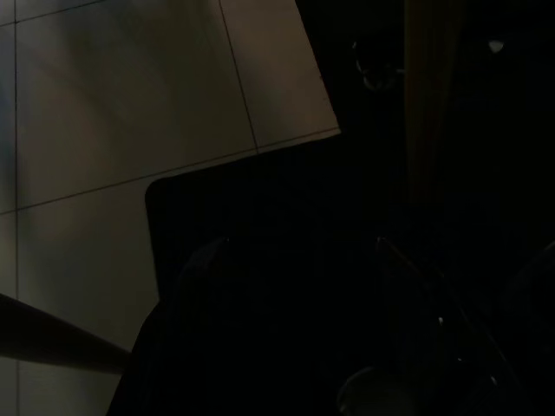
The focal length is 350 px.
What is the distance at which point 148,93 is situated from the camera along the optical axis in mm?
915

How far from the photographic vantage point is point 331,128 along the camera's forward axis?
81.6cm

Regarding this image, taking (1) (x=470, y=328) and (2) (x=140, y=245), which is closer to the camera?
(1) (x=470, y=328)

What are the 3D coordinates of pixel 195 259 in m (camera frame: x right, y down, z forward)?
(-0.022, 0.014, 0.094)

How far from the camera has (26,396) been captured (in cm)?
74.0

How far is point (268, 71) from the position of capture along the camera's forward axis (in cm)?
89.2

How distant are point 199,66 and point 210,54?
0.046 metres

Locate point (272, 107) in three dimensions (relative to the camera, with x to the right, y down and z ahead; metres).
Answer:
(-0.013, -0.241, 0.856)

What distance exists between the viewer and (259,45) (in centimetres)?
92.2

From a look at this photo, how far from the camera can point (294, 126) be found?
2.727ft

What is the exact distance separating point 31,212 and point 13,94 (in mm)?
369

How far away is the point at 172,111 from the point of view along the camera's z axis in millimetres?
889

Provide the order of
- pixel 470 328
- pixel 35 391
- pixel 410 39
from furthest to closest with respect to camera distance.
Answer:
pixel 35 391
pixel 410 39
pixel 470 328

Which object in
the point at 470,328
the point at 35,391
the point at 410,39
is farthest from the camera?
the point at 35,391

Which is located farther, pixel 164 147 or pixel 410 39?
pixel 164 147

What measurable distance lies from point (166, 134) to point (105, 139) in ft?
0.524

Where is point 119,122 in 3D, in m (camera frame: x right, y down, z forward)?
(-0.403, -0.216, 0.898)

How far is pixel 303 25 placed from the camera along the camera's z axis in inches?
36.21

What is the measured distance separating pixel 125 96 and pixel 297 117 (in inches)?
18.05

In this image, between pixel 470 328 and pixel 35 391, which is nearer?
pixel 470 328

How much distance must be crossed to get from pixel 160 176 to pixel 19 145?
0.412 metres

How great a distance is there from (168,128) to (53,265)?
415 mm

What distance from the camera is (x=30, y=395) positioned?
0.740 meters
